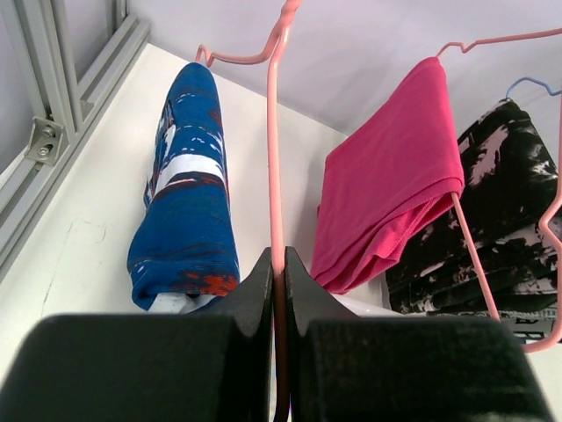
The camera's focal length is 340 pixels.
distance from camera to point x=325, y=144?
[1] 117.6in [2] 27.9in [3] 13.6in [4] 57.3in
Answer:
[2]
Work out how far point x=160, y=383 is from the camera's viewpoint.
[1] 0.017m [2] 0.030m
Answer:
[2]
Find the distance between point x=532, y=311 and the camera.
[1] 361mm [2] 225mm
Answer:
[1]
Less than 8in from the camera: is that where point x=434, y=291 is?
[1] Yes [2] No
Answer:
[2]
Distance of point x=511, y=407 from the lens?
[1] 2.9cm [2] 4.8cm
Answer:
[1]
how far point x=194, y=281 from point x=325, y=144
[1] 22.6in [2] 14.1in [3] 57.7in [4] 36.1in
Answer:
[1]
